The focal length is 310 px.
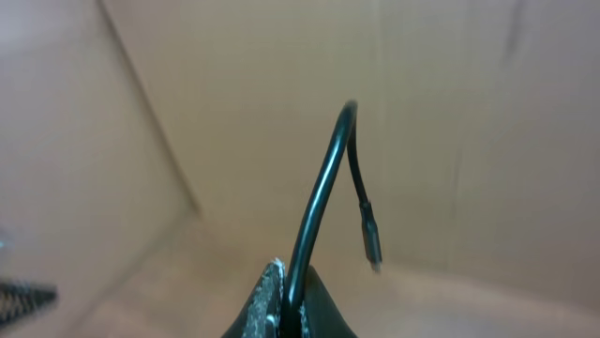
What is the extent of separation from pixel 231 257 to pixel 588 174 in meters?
0.823

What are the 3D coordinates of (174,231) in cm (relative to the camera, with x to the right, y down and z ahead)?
(-42.7, 22.2, 105.7)

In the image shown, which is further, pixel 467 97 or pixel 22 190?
pixel 22 190

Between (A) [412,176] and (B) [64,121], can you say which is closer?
(A) [412,176]

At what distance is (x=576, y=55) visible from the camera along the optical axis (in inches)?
15.72

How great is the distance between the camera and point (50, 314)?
783 millimetres

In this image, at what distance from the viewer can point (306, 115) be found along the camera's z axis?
0.661 meters

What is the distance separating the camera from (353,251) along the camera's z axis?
2.686ft

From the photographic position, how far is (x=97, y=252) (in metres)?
0.878

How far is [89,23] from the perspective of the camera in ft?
2.624

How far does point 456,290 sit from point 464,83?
45.6cm

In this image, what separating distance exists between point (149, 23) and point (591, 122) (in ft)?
2.840

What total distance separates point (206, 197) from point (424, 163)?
0.747 metres

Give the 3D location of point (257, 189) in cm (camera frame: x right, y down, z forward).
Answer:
(-11.8, 6.4, 90.1)

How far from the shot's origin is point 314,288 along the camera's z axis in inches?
2.93

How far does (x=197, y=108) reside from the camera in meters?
0.810

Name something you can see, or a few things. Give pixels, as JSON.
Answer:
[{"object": "black cord", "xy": [319, 189]}, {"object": "small hanging plug", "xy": [372, 238]}]

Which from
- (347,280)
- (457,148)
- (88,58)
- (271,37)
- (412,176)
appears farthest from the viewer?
(88,58)
